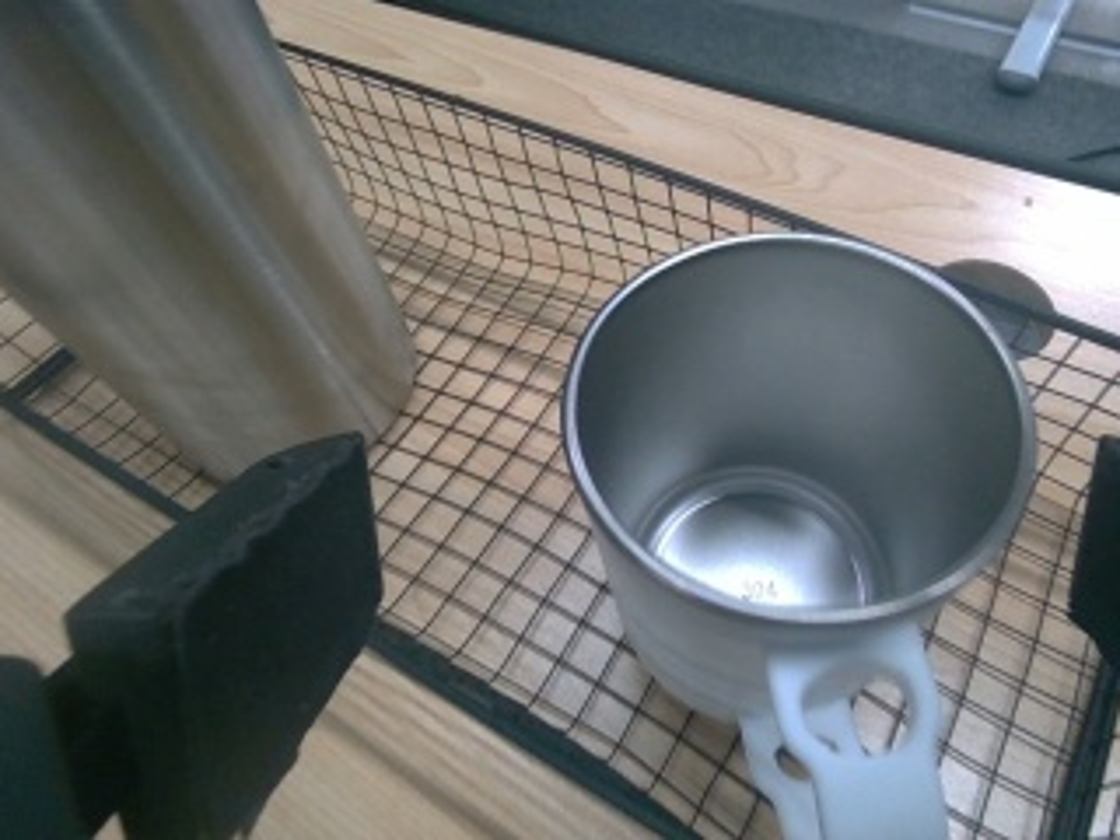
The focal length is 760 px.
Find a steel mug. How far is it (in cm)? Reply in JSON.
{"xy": [803, 474], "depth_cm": 22.0}
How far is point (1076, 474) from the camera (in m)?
0.243
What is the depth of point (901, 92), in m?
1.361
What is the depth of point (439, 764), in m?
0.206
